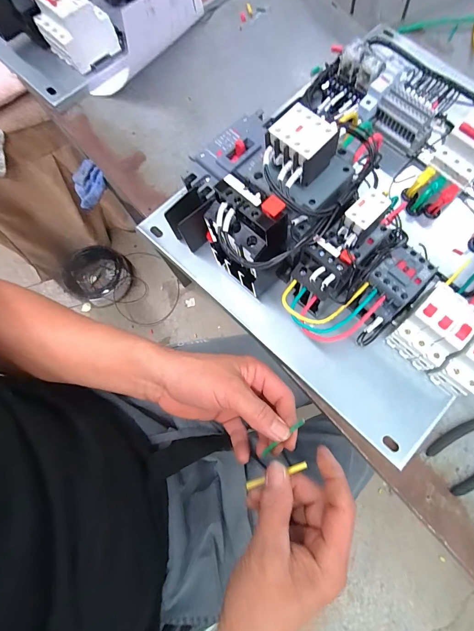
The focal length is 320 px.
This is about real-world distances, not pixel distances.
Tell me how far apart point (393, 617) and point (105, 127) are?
122.0cm

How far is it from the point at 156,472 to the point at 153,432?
4.9 centimetres

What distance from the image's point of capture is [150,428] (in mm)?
410

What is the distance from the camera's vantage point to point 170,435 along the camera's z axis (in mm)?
405

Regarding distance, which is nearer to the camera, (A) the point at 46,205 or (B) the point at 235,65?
(B) the point at 235,65

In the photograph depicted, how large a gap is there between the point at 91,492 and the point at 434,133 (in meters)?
0.61

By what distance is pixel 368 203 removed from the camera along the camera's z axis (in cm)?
28.3

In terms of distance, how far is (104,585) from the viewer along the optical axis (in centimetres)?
28.9

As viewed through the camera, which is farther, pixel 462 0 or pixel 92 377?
pixel 462 0

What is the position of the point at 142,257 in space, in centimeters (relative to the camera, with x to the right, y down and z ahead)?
(-30.4, -18.9, 116.4)

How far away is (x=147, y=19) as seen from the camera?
474mm

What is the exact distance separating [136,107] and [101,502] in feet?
1.72

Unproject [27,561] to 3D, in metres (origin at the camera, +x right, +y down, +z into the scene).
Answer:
(-0.146, 0.177, 0.244)

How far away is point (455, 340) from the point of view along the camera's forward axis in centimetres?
28.2

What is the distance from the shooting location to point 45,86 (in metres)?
0.54

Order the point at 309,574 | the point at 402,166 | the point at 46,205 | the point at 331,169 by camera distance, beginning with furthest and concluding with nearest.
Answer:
the point at 46,205, the point at 402,166, the point at 331,169, the point at 309,574

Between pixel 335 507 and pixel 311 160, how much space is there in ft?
0.92

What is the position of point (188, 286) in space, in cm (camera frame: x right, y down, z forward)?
(-14.6, -8.8, 110.9)

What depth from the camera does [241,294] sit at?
40.0 centimetres

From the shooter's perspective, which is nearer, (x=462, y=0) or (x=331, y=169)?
(x=331, y=169)

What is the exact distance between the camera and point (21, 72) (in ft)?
1.81

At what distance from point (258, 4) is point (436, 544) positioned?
1.26 metres

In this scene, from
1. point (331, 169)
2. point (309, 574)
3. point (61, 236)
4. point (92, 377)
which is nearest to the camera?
point (309, 574)
